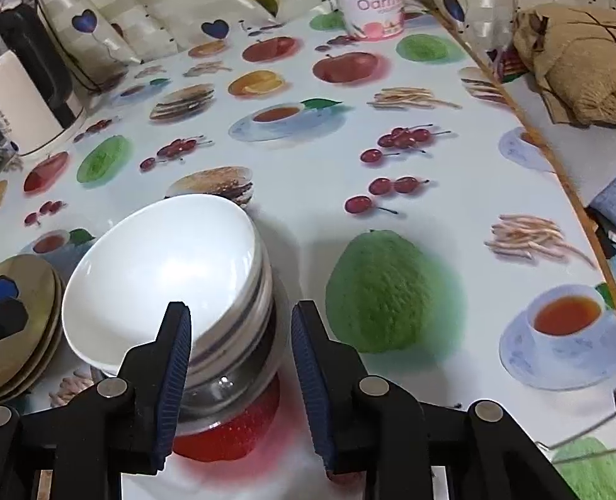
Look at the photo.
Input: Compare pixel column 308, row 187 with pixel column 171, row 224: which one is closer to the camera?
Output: Pixel column 171, row 224
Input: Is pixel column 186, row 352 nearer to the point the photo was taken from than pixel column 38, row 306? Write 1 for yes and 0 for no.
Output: 1
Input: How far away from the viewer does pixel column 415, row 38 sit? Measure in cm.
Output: About 45.8 centimeters
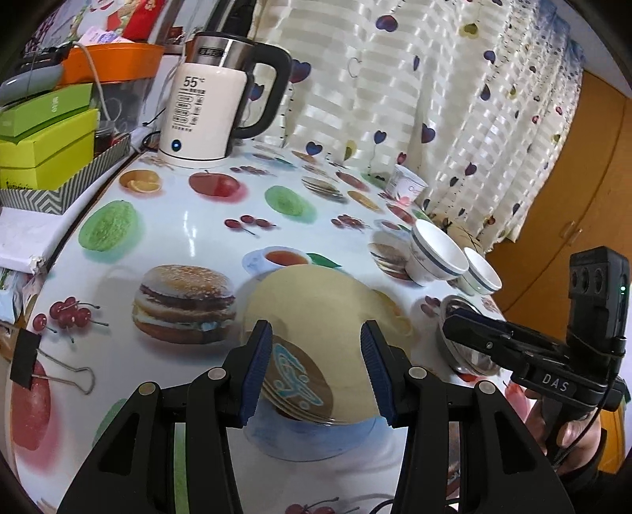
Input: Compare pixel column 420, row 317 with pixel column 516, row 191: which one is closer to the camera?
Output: Pixel column 420, row 317
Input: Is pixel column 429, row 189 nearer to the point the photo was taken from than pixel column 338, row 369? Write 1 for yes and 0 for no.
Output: 0
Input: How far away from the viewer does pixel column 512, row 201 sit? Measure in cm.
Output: About 80.4 centimeters
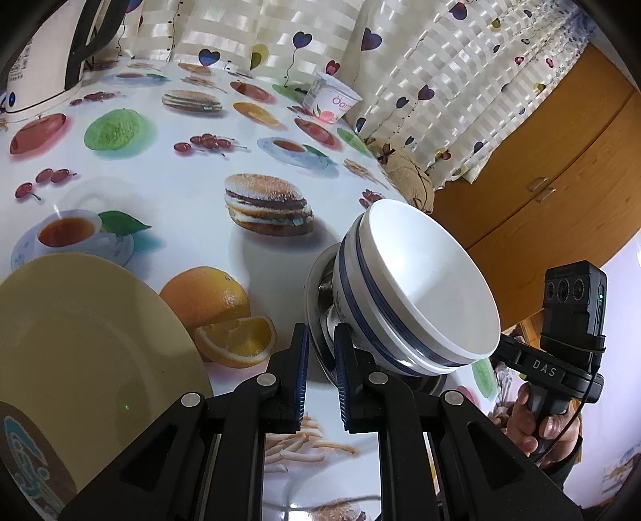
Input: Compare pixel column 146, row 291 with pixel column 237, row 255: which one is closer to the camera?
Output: Pixel column 146, row 291
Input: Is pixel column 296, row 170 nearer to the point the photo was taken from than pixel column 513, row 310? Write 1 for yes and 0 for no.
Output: 1
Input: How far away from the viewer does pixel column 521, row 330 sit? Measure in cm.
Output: About 101.7 centimeters
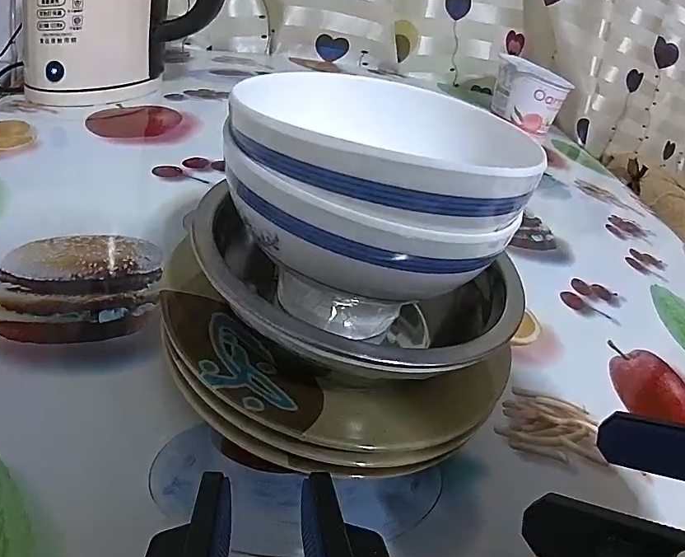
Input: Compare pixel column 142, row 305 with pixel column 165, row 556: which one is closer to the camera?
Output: Pixel column 165, row 556
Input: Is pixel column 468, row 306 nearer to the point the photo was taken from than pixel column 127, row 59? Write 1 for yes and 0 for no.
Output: 1
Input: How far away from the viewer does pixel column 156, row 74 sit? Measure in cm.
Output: About 46.0 centimeters
